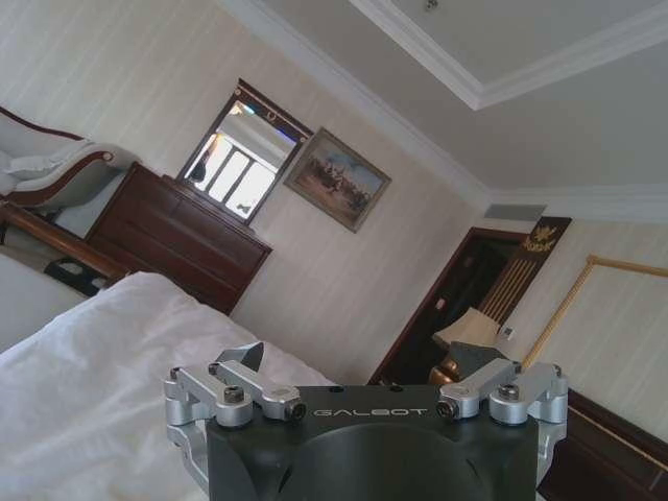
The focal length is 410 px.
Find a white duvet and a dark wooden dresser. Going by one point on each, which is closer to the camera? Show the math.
White duvet: pixel (81, 411), depth ≈ 66.1 cm
Dark wooden dresser: pixel (157, 227), depth ≈ 292.3 cm
Comparison: 66.1 < 292.3
Closer: white duvet
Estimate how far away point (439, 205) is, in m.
3.898
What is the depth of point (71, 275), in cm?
268.7
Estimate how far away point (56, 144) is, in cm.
302.4
